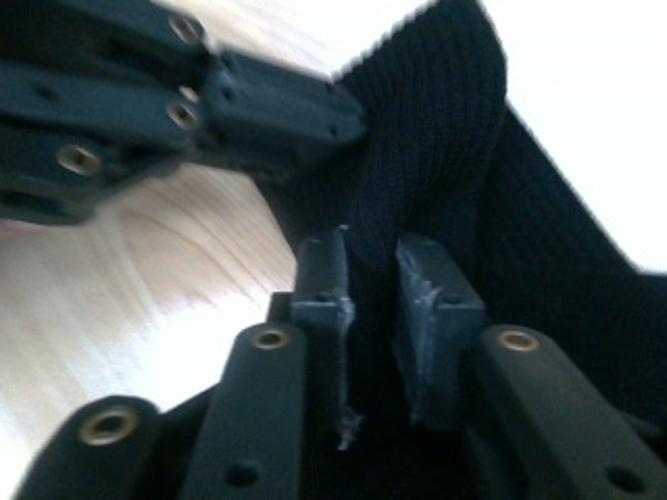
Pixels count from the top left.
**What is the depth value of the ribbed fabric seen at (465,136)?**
Around 3.8 in.

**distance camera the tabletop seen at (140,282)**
I'd say 5.9 in.

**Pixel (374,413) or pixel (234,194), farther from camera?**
Pixel (234,194) is farther.

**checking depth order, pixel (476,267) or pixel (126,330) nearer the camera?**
Pixel (476,267) is closer.

